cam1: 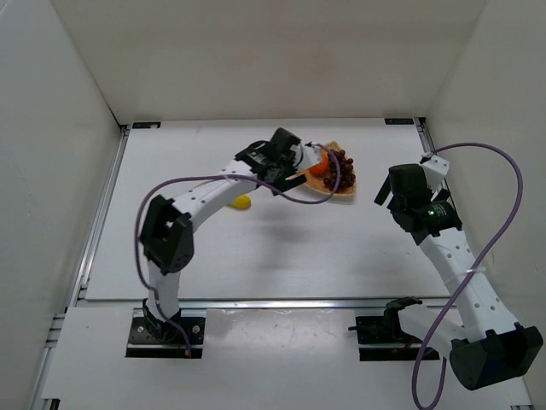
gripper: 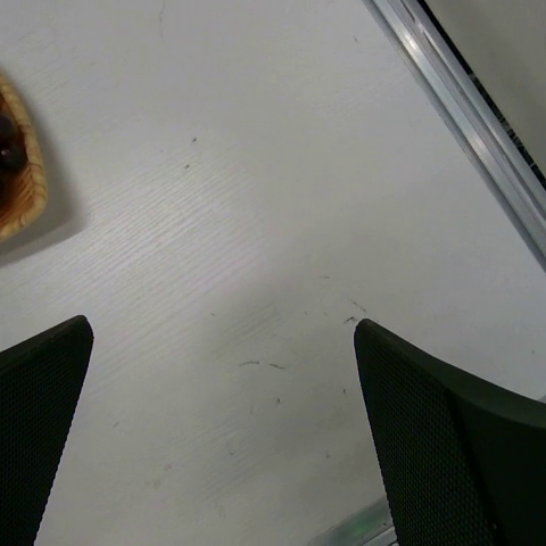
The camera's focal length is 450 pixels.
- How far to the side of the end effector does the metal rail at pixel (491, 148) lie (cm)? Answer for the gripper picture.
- 20.0 cm to the right
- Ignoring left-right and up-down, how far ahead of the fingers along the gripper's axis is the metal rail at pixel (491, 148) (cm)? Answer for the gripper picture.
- 21.6 cm
